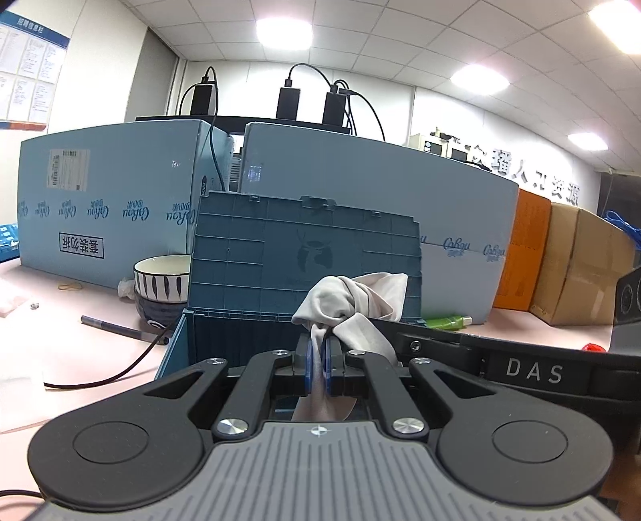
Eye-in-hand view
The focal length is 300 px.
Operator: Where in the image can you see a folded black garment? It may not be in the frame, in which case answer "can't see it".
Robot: can't see it
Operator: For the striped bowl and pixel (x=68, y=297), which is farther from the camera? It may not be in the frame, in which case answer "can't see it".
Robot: pixel (x=68, y=297)
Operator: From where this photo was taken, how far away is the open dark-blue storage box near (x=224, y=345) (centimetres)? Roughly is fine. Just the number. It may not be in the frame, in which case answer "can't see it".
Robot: 22
